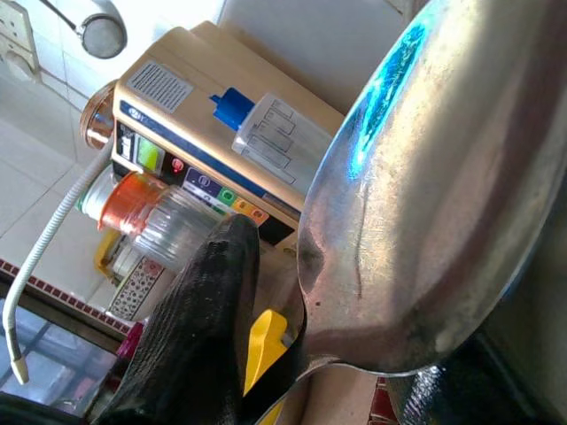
* **the metal ladle at pixel (425, 213) depth value:** 79 mm
* **point (117, 267) z-depth:** 787 mm
* **point (480, 279) observed depth:** 71 mm
* **point (263, 189) camera depth:** 343 mm
* **less depth (point (221, 121) vs point (278, 366)):** Point (278, 366)
